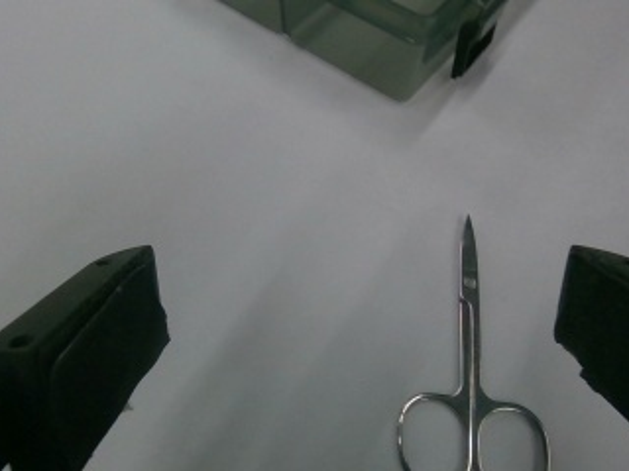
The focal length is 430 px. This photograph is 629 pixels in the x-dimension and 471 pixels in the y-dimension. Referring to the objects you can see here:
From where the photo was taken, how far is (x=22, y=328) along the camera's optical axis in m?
0.062

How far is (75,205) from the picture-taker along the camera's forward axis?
15.2 cm

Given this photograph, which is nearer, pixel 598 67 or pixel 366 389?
pixel 366 389

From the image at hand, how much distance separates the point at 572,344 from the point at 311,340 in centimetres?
7.1

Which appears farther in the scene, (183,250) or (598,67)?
(598,67)

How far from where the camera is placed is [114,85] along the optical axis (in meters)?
0.176

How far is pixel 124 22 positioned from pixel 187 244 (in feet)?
0.390

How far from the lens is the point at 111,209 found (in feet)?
0.496

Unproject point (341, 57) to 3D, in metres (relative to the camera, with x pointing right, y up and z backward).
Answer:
(0.011, 0.073, -0.174)

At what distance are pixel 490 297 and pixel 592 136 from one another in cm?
8.5

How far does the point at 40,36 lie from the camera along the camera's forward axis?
0.616 ft

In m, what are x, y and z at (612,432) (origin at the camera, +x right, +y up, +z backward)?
(0.086, -0.057, -0.123)

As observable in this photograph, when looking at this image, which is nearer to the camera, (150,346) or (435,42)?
(150,346)

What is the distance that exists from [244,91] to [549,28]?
5.60 inches

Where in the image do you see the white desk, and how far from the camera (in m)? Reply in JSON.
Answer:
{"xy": [193, 148], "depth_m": 0.163}

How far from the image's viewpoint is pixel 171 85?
177 mm

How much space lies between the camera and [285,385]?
127 mm

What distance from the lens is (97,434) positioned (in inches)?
2.74
